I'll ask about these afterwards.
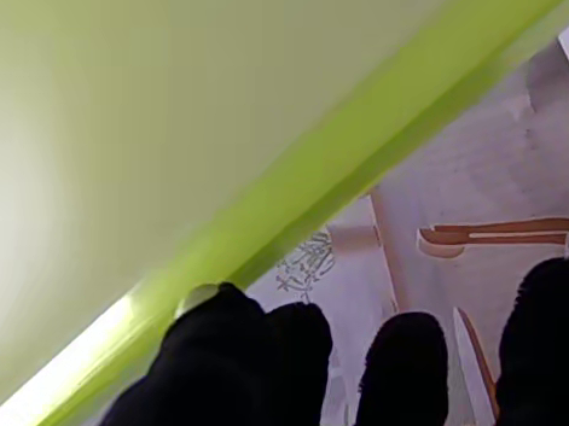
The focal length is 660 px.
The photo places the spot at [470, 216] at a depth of 65.7 cm.
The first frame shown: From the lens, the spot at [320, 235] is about 66.9 cm away.
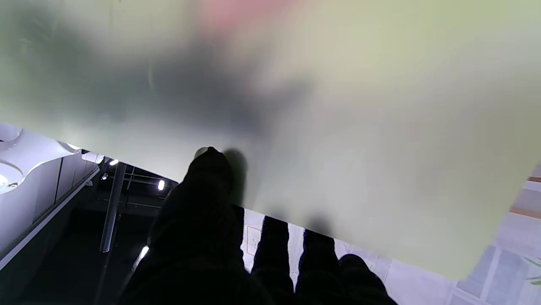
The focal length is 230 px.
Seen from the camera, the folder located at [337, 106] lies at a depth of 10.3 cm.
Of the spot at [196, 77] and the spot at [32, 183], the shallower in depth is the spot at [196, 77].
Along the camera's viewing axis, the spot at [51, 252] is 371.4 cm out.
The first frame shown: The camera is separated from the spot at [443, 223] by 66.2 cm.
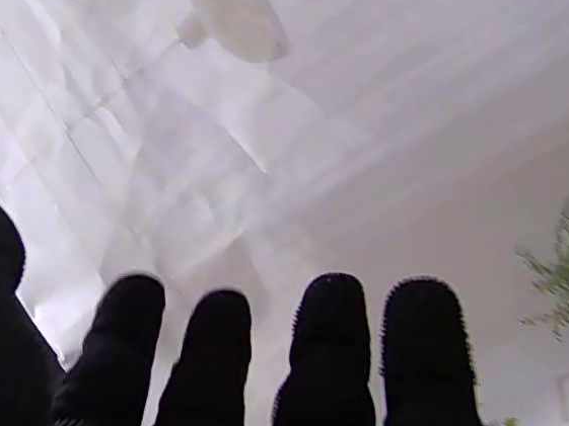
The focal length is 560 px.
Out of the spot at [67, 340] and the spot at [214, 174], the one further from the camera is the spot at [67, 340].
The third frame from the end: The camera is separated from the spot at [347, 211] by 67.7 cm.
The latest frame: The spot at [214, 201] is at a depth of 61.7 cm.
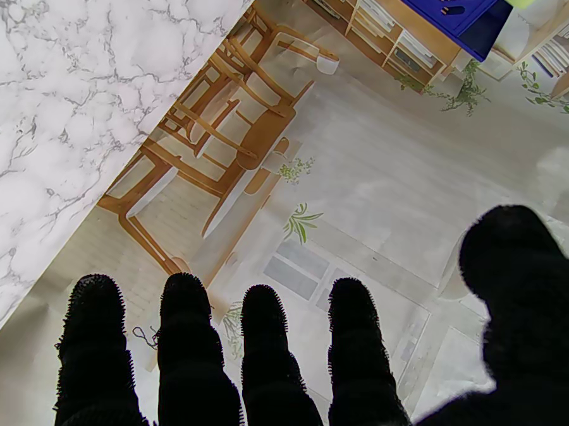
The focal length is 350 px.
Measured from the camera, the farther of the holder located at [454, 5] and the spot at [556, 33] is the spot at [556, 33].
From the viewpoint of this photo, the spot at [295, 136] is 71.5 cm away.
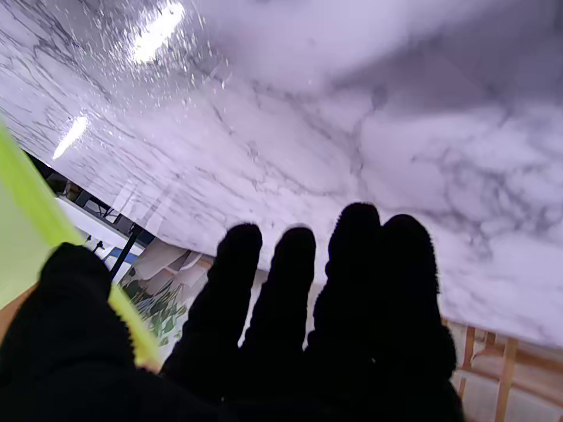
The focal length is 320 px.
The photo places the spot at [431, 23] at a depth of 12.8 cm.
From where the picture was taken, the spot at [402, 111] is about 17.0 cm away.
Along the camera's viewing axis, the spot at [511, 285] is 27.2 cm out.
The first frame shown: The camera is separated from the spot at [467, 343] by 60.9 cm.
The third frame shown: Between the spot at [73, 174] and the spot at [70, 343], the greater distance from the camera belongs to the spot at [70, 343].
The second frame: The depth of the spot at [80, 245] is 396.5 cm.
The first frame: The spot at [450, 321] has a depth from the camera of 61.9 cm.
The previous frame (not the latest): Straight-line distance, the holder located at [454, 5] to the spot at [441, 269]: 43.2 cm.
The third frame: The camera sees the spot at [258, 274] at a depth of 64.1 cm.
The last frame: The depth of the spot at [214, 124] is 25.6 cm.
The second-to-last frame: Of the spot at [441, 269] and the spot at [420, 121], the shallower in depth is the spot at [441, 269].
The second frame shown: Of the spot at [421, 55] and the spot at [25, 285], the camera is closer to the spot at [421, 55].
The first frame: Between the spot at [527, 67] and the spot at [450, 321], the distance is 26.0 cm.
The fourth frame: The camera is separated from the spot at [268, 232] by 63.6 cm.
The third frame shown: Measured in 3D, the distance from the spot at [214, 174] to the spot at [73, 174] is 18.2 cm.
